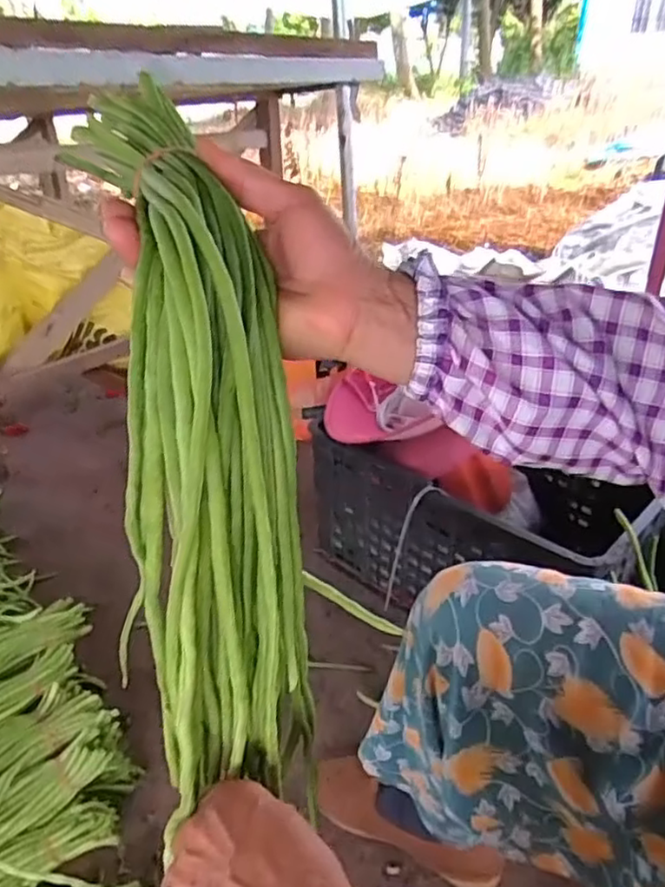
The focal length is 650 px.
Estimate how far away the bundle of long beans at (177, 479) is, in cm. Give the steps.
Edges: (143, 73), (217, 783)
True size ≈ 35.5 cm
Size in the image = √((217 - 143)² + (783 - 73)²) = 714 px
Distance from the camera = focal length · true size / size in the image = 650 · 35.5 / 714 = 32.3 cm
